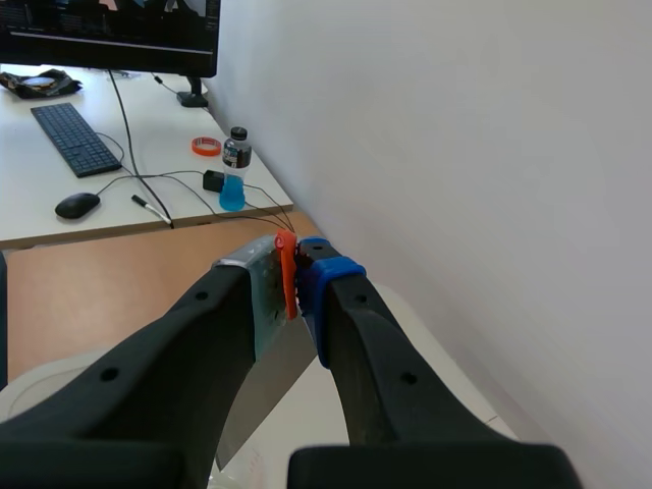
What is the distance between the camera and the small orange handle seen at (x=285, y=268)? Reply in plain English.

The depth is 122mm.

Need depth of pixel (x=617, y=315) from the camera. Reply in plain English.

About 519mm.

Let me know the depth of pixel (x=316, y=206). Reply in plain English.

I'd say 1098mm.

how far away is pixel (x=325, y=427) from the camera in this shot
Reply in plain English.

Somewhere near 465mm.

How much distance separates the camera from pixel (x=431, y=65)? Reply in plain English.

Depth: 699mm.

